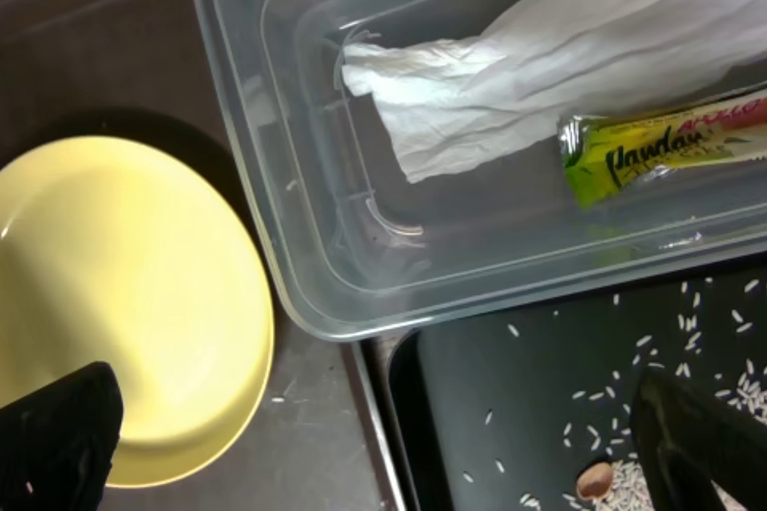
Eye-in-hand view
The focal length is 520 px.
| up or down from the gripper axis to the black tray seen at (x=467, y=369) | down |
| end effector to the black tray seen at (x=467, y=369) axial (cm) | 13.6 |
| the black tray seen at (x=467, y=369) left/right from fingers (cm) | right 4.9 |
